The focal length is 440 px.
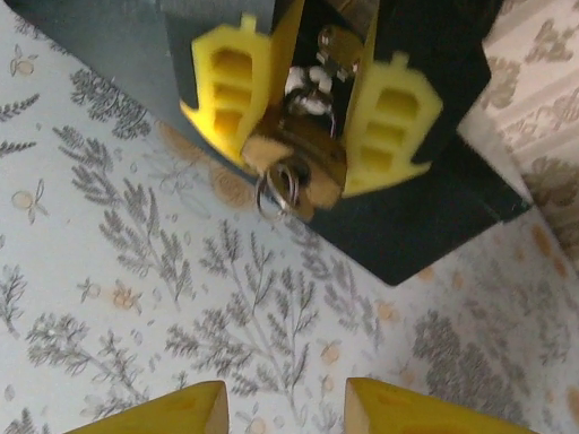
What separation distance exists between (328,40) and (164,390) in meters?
0.17

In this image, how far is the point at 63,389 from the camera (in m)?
0.18

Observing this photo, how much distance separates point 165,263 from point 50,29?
0.12m

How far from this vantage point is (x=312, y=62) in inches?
6.66

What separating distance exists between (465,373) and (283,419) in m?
0.18

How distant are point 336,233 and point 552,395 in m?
0.33

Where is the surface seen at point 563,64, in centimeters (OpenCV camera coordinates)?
(29.9, -16.6, 48.7)

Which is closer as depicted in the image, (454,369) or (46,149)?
(46,149)

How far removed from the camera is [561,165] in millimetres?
526

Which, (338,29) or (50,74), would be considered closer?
(338,29)

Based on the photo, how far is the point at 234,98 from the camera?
0.396 feet

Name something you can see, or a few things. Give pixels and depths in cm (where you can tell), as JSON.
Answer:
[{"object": "small silver ring", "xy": [271, 190]}, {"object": "padlock", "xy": [299, 156], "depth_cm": 11.6}, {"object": "table", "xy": [52, 244], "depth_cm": 20.0}]

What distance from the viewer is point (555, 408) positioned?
0.40 m

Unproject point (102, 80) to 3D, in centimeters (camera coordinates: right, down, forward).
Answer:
(-10.5, -7.7, 24.8)

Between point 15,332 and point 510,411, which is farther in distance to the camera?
point 510,411

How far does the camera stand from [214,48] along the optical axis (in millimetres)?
105

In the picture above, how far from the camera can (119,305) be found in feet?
0.68

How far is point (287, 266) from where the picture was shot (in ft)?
0.91
